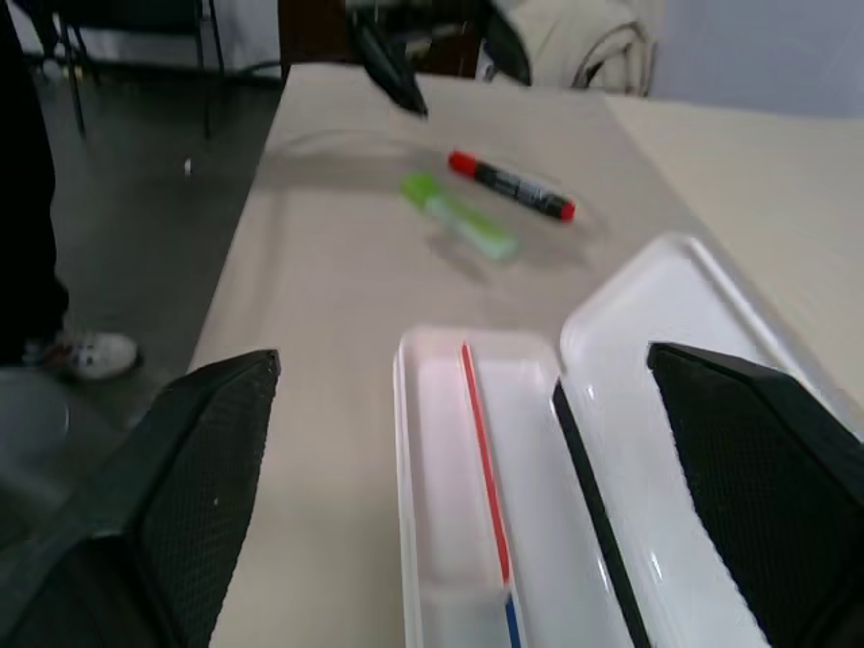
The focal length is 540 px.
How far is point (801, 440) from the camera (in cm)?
6.5
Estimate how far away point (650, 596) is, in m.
0.217
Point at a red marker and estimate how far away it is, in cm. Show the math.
Position in the image: (500, 181)
Endpoints: (449, 157), (573, 214)
Size in pixels = √((573 − 449)² + (214 − 157)²) = 136 px
Real size ≈ 12.5 cm
Depth = focal length × real size / size in pixels = 540 × 12.5 / 136 = 49.6 cm
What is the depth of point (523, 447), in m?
0.271
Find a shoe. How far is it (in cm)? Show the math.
Position in the image: (85, 357)
Endpoints: (80, 378), (82, 332)
Size in pixels = √((82 − 80)² + (378 − 332)²) = 46 px
Real size ≈ 9.2 cm
Depth = focal length × real size / size in pixels = 540 × 9.2 / 46 = 108.0 cm
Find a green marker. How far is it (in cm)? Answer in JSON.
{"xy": [421, 188], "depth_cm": 43.7}
